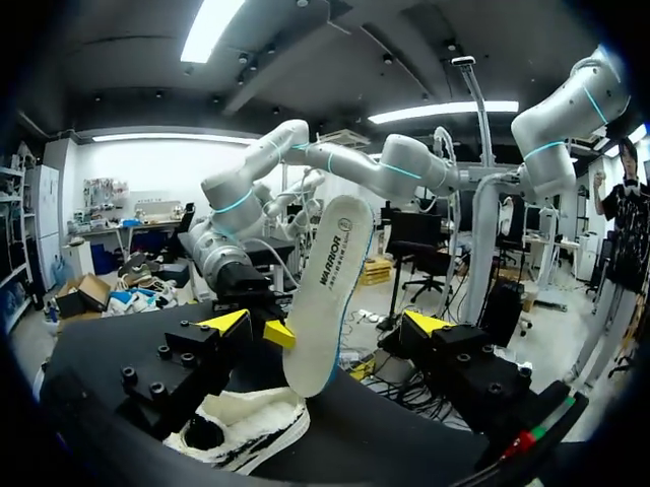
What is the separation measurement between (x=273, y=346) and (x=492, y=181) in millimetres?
871

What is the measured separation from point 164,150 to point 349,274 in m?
4.855

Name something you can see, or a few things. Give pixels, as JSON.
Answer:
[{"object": "shoe", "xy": [245, 431]}]

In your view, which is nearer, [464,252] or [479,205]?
[479,205]

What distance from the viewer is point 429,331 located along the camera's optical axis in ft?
0.227

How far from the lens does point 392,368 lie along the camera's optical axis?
0.924m

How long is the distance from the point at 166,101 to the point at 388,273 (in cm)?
514.0

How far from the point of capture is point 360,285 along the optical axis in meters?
2.653

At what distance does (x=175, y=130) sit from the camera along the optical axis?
3083mm

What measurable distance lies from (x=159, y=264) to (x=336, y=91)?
4.082 metres

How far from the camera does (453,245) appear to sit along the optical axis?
0.917m

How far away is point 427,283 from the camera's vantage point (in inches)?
92.92

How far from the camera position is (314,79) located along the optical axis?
3042mm

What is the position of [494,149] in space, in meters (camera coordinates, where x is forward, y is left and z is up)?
(3.432, -3.748, 1.984)

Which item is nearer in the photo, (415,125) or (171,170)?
(171,170)

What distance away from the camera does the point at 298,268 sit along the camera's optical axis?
212.2 cm

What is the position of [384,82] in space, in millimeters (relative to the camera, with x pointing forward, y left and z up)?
(3012, -1025, 2782)
